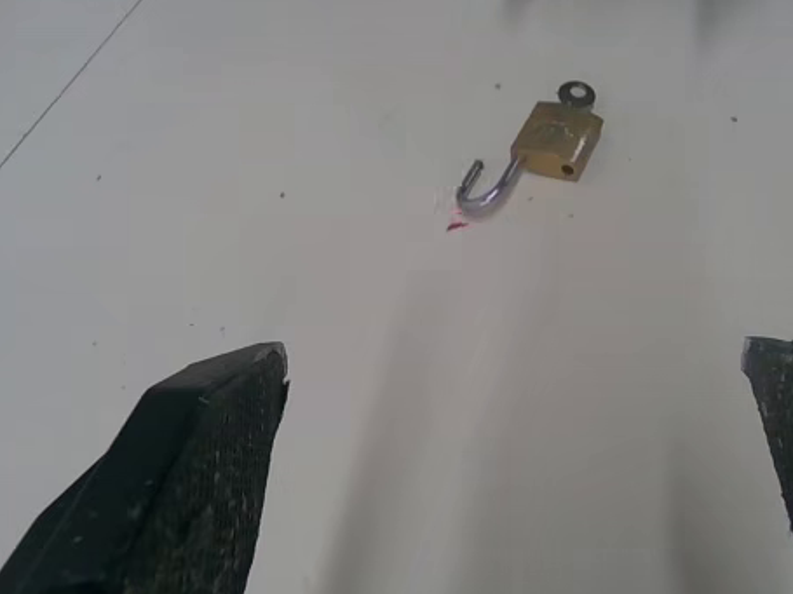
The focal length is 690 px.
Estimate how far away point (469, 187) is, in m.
0.228
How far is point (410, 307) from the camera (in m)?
0.206
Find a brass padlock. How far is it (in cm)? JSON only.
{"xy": [560, 133], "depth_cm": 22.2}
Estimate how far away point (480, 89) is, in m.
0.255
